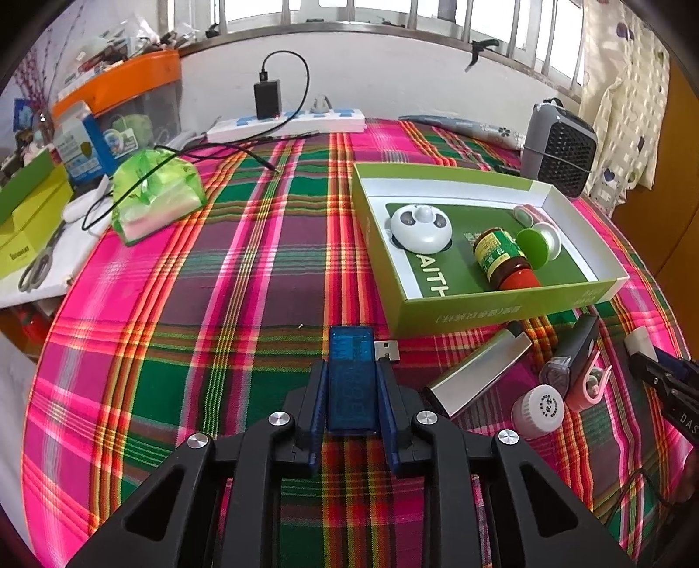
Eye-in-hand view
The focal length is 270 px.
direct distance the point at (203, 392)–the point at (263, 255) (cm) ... 10.2
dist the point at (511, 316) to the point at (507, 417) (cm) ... 6.1
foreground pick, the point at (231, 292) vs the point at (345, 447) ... point at (345, 447)
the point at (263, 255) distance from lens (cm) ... 18.3
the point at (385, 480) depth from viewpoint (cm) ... 9.9
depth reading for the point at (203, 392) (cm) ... 12.0
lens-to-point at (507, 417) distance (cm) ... 11.6
